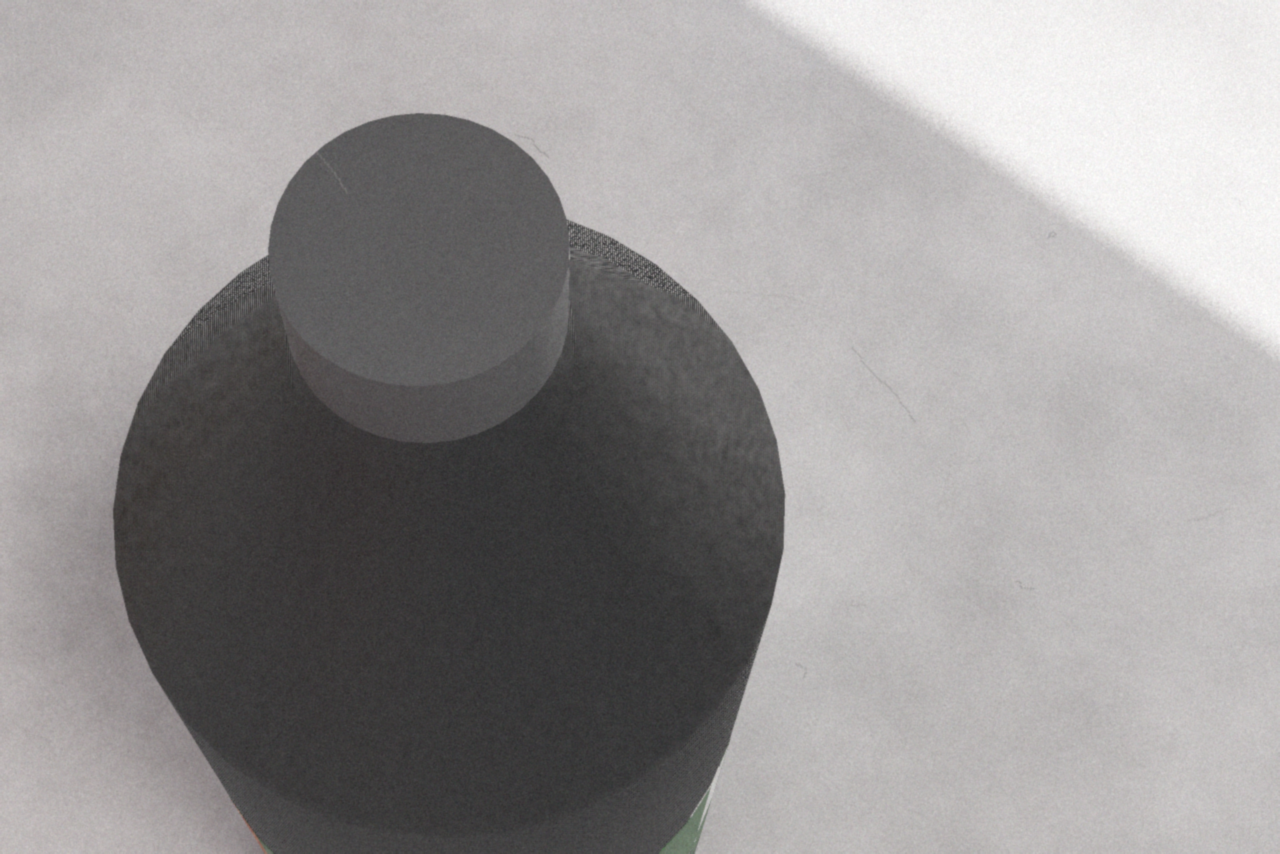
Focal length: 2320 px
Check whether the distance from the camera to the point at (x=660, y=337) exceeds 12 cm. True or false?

True.

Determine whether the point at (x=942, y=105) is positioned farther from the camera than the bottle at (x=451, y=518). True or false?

True.

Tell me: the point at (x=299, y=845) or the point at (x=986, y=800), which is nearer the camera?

Looking at the point at (x=299, y=845) and the point at (x=986, y=800), what sits nearer the lens is the point at (x=299, y=845).

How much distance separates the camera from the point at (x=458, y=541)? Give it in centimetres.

Relative to the camera, the point at (x=458, y=541) sits at a depth of 25.6 cm.

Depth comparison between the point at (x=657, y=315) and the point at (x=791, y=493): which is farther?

Depth comparison of the point at (x=657, y=315) and the point at (x=791, y=493): the farther is the point at (x=791, y=493).

